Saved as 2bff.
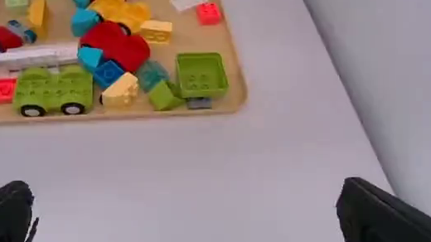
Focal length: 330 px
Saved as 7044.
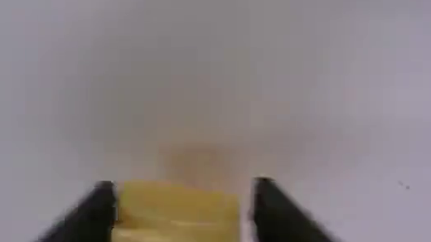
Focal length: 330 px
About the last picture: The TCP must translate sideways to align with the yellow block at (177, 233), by 0.3 centimeters to the left.
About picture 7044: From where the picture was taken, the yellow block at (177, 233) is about 9.4 centimeters away.
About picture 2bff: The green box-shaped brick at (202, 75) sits 35.0 centimeters from the gripper's fingertips.
